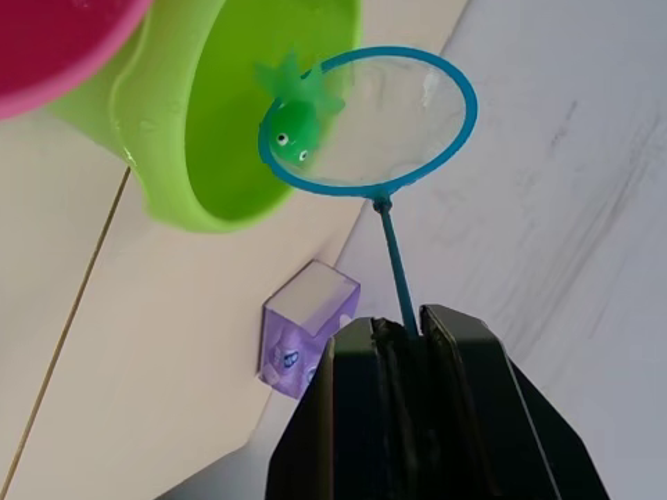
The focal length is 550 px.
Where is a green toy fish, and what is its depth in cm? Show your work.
Location: (307, 103)
Opposite edges: (275, 112), (342, 100)
Span in pixels = sqrt((342 - 275)^2 + (112 - 100)^2) = 68 px
Actual span ≈ 2.7 cm
Depth = focal length * actual span / span in pixels = 550 * 2.7 / 68 = 21.8 cm
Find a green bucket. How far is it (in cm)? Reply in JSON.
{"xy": [176, 104], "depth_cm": 15.3}
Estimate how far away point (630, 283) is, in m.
0.618
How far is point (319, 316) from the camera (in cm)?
59.2
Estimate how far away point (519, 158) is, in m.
0.639
